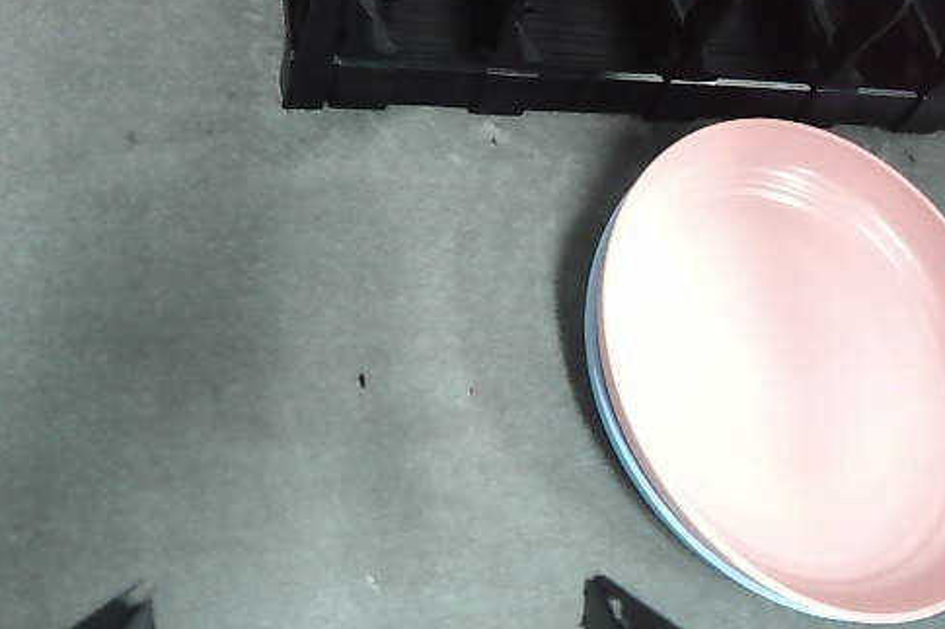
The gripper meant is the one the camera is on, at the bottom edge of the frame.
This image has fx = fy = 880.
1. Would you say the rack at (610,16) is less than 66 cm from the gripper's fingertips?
Yep
